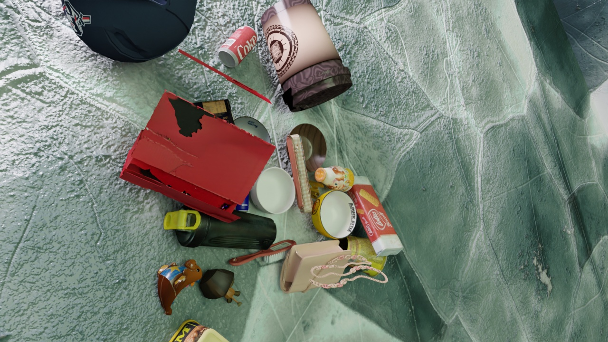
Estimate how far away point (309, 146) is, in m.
1.054
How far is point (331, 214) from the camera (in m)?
1.036
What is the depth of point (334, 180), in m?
1.059
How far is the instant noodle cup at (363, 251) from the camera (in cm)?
109.5
